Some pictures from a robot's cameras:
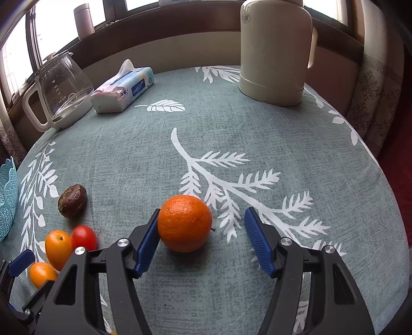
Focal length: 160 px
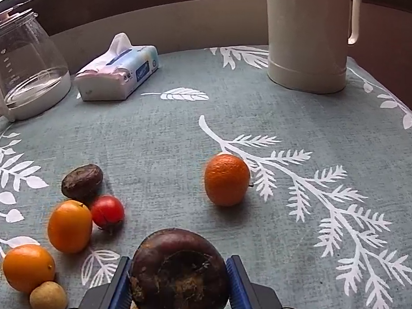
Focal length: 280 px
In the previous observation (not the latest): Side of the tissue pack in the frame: left.
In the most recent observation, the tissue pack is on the left.
